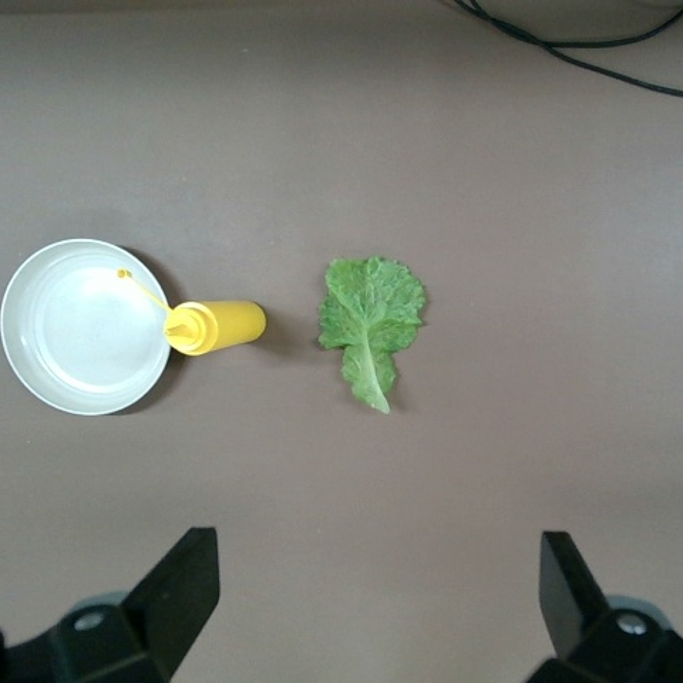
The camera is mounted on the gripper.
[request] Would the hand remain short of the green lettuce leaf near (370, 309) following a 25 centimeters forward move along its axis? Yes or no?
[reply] Yes.
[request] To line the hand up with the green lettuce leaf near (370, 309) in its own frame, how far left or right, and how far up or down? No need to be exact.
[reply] Left: 0.04 meters / up: 0.05 meters.
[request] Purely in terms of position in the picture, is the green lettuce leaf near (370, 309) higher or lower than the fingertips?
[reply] Higher.
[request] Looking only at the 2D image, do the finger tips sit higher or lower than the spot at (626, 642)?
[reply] Higher.
